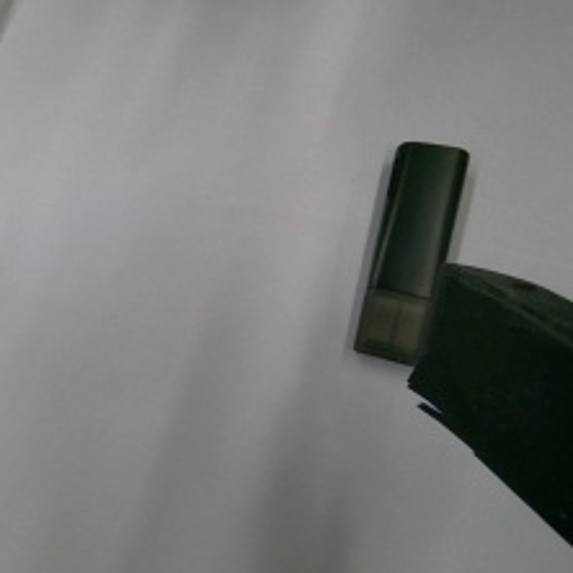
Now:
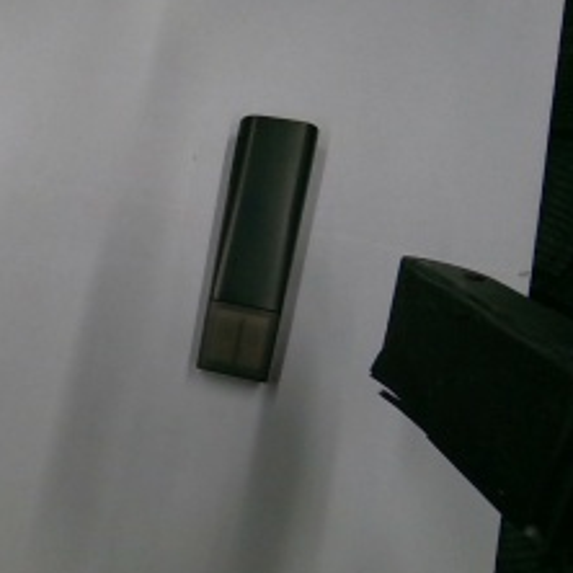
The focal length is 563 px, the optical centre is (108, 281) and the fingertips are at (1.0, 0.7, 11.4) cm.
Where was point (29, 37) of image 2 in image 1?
[211, 85]
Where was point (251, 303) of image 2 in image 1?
[408, 291]
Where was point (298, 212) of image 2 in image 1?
[451, 220]
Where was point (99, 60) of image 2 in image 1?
[271, 102]
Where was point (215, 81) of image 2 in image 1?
[375, 119]
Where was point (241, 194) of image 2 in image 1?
[398, 203]
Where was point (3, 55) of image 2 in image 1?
[188, 98]
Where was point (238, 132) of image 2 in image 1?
[395, 157]
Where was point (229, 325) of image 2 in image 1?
[387, 310]
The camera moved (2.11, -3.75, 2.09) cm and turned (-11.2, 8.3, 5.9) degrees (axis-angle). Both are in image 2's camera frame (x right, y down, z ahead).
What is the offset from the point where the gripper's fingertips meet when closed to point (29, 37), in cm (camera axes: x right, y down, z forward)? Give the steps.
In image 1: (211, 85)
Lens distortion: small
Corrected for the turn = (211, 85) rotated by (11.2, -8.3, -5.9) degrees = (106, -52)
Shift in y = -52 - 37 = -89 px
Pixels from centre = -52 - 281 = -333 px
Depth = (focal length × move down - pixels from centre × move ahead) / shift = (563 × (-3.75) - (-333) × 2.09) / (-89) = (-2111.25 - (-695.97)) / (-89) = -1415.28 / (-89) = 15.9 cm
Right of the camera = (x - centre x) × depth / focal length = (29 - 108) × 15.9 / 563 = -2.2 cm
Down from the camera = (y - centre y) × depth / focal length = (37 - 281) × 15.9 / 563 = -6.9 cm
From the fingertips = (right, down, depth) - fingertips = (-2.2, -6.9, 15.9) - (1.0, 0.7, 11.4) = (-3.2, -7.6, 4.5) cm
Is that point where the fingertips would close? no
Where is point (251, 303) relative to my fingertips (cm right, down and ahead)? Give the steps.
In image 1: (408, 291)
Lens distortion: small
Corrected for the turn = (408, 291) rotated by (11.2, -8.3, -5.9) degrees = (309, 157)
Shift in y = 157 - 303 = -146 px
Pixels from centre = 157 - 281 = -124 px
Depth = (focal length × move down - pixels from centre × move ahead) / shift = (563 × (-3.75) - (-124) × 2.09) / (-146) = (-2111.25 - (-259.16)) / (-146) = -1852.09 / (-146) = 12.7 cm
Right of the camera = (x - centre x) × depth / focal length = (251 - 108) × 12.7 / 563 = 3.2 cm
Down from the camera = (y - centre y) × depth / focal length = (303 - 281) × 12.7 / 563 = 0.5 cm
From the fingertips = (right, down, depth) - fingertips = (3.2, 0.5, 12.7) - (1.0, 0.7, 11.4) = (2.2, -0.2, 1.3) cm
Is that point where the fingertips would close? maybe
